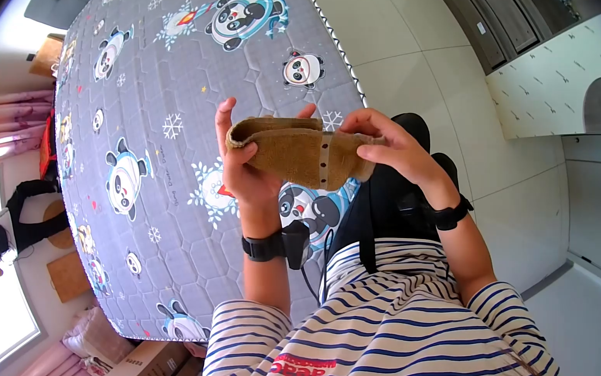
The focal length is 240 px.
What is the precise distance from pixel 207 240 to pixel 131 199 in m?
0.364

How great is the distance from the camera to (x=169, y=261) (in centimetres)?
68.9

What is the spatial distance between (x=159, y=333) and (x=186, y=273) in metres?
0.413

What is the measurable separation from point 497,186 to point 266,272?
1.186 m

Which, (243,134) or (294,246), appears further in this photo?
(294,246)

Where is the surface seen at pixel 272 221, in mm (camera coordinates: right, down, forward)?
(-38, 45, 322)

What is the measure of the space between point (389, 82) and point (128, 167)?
260.2 centimetres

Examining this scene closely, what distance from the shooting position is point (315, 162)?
287 millimetres

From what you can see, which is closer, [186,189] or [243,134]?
[243,134]

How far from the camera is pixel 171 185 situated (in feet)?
2.176

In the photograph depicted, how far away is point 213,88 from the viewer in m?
0.610

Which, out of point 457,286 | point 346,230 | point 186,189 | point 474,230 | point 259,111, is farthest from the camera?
point 186,189

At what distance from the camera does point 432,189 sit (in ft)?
0.902

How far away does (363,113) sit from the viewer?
0.262 m

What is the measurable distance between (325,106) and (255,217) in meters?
0.367

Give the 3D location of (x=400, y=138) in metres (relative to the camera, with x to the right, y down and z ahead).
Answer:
(0.115, -0.060, 0.256)

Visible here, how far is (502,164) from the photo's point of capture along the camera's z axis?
884mm

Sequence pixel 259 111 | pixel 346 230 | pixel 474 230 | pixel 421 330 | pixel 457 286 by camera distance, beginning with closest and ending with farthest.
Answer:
pixel 421 330, pixel 474 230, pixel 457 286, pixel 346 230, pixel 259 111

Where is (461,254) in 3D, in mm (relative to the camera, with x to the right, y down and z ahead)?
(244, 95, 289)

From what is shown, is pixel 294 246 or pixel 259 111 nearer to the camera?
pixel 294 246

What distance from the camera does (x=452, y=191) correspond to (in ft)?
0.894

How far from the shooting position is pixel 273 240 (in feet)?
1.062

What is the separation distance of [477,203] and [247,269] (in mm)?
1133
